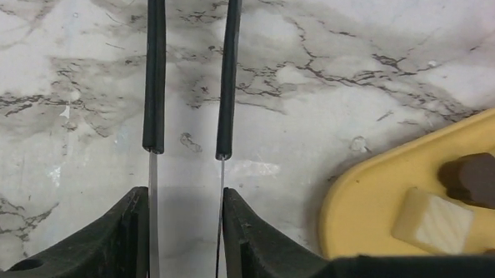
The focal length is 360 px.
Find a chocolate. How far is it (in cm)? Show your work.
Location: (472, 176)
Edges: (473, 154), (473, 205)
Apparent span = 205 - 154 = 51 px
Real span: about 2.4 cm
Distance = focal length * real span / apparent span = 360 * 2.4 / 51 = 16.9 cm
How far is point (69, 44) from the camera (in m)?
0.176
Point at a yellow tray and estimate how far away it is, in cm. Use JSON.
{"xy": [362, 206], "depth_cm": 17.6}
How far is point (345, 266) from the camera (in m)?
0.033
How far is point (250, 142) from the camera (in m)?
0.179
